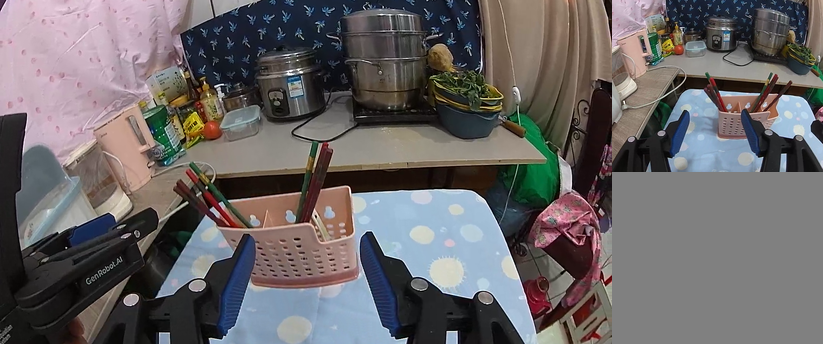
[INFO] dist the grey counter near <714, 66> to the rice cooker near <720, 35> (cm): 23.7
[INFO] the grey counter near <714, 66> z distance from camera (cm): 63.9
[INFO] estimated depth of the rice cooker near <720, 35> (cm): 70.1
[INFO] the blue dotted cloth near <714, 163> distance from lens (cm): 27.2
[INFO] farthest of the lidded box near <695, 48> and the pink perforated utensil basket near <733, 122>: lidded box
[INFO] true distance the steel steamer pot near <770, 31> to the point at <687, 73> (cm): 55.9
[INFO] measured depth of the steel steamer pot near <770, 31> (cm): 56.9
